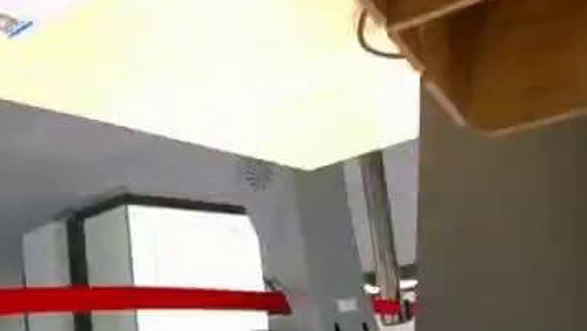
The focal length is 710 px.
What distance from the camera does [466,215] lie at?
0.34 metres

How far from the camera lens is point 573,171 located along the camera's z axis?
0.32 m

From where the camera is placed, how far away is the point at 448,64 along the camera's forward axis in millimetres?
266

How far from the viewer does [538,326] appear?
30.4 cm

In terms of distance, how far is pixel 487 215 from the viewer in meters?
0.34

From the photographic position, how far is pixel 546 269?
1.016 feet

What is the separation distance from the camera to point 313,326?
1.49m

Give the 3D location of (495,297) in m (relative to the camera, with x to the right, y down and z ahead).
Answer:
(0.094, 0.061, 0.320)

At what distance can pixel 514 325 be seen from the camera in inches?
12.25

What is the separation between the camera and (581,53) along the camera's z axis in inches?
9.84
